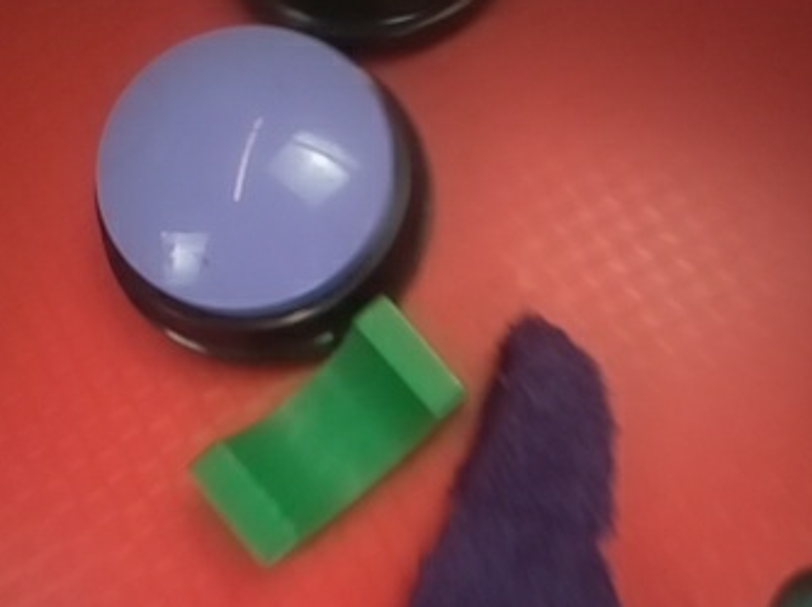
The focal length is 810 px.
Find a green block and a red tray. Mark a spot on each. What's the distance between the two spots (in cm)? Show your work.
Green block: pixel (295, 469), depth ≈ 19.3 cm
Red tray: pixel (781, 74), depth ≈ 22.8 cm
Difference in the image plane ≈ 17.3 cm
Depth difference = 22.8 - 19.3 = 3.5 cm
Total distance = sqrt(difference in the image plane^2 + depth difference^2) = sqrt(17.3^2 + 3.5^2) = 17.7 cm
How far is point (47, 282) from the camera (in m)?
0.21
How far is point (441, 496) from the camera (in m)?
0.21
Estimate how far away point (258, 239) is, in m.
0.18
